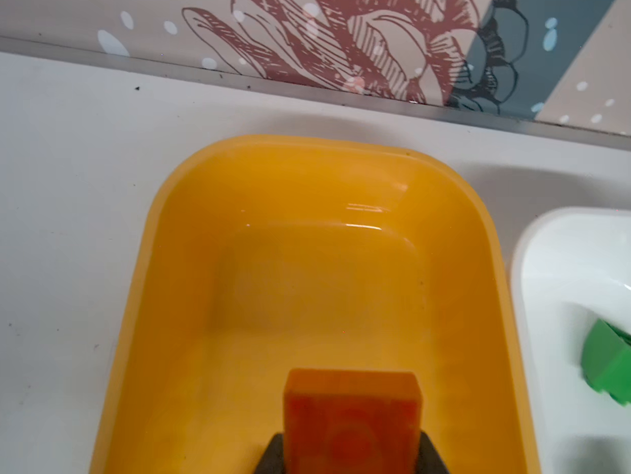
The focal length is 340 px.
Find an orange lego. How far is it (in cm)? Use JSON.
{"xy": [350, 412], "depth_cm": 7.7}
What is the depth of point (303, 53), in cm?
27.8
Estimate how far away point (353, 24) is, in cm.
25.8
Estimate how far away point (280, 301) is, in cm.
20.5
